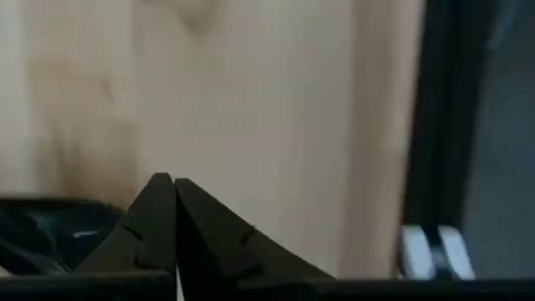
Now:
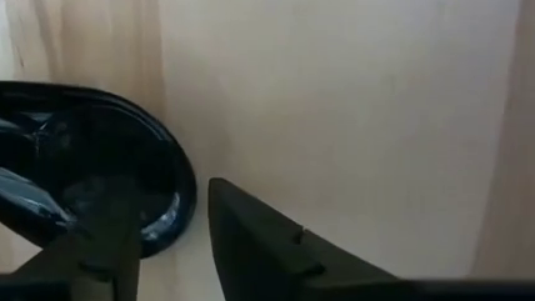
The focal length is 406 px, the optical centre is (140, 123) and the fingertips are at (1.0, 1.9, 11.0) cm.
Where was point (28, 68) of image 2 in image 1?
[49, 184]
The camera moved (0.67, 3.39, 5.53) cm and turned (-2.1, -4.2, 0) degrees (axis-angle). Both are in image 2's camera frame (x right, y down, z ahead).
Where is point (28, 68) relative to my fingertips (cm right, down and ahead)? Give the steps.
Same point in image 1: (49, 184)
Lens distortion: small
Corrected for the turn = (49, 184) rotated by (2.1, 4.2, 0) degrees = (80, 168)
Shift in y = 168 - 68 = 100 px
Pixels from centre = 168 - 123 = 45 px
Depth = (focal length × move down - pixels from centre × move ahead) / shift = (406 × 3.39 - 45 × 5.53) / 100 = (1376.34 - 248.85) / 100 = 1127.49 / 100 = 11.3 cm
Right of the camera = (x - centre x) × depth / focal length = (28 - 140) × 11.3 / 406 = -3.1 cm
Down from the camera = (y - centre y) × depth / focal length = (68 - 123) × 11.3 / 406 = -1.5 cm
From the fingertips = (right, down, depth) - fingertips = (-3.1, -1.5, 11.3) - (1.0, 1.9, 11.0) = (-4.1, -3.4, 0.3) cm
Would closing now pinch that exact spot? no
